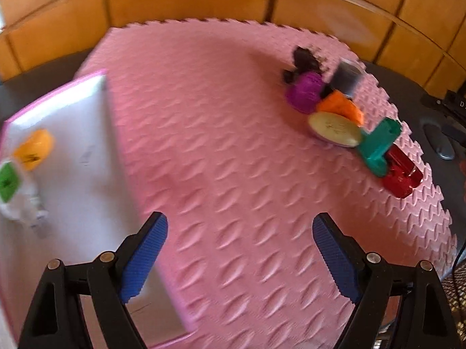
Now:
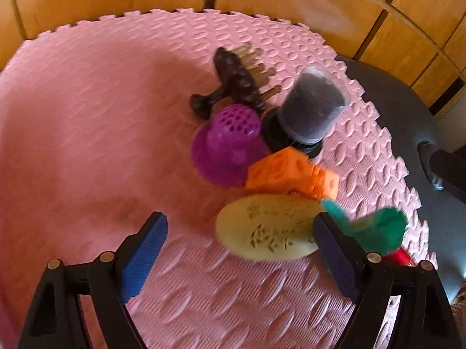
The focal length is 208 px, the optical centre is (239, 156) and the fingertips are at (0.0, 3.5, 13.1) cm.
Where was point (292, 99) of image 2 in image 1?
[336, 75]
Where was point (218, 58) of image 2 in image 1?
[297, 51]
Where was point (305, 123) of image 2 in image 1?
[343, 86]
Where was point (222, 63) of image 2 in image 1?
[299, 54]
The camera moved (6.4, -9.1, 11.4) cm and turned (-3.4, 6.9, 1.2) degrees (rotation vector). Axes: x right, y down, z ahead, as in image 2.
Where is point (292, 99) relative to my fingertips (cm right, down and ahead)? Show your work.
Match in image 1: (336, 75)
Lens distortion: too large to triangulate
Depth: about 13.8 cm
Right of the camera: about 3.7 cm
Down from the camera: about -4.0 cm
Offset = (right, down, depth) - fingertips = (3.7, -4.0, 13.8) - (0.0, 3.5, 13.1) = (3.7, -7.5, 0.7) cm
Between the fingers? no
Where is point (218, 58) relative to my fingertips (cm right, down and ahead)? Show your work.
Match in image 1: (297, 51)
Lens distortion: too large to triangulate
Depth: about 13.7 cm
Right of the camera: about -1.5 cm
Down from the camera: about -7.0 cm
Offset = (right, down, depth) - fingertips = (-1.5, -7.0, 13.7) - (0.0, 3.5, 13.1) = (-1.5, -10.5, 0.6) cm
Between the fingers? no
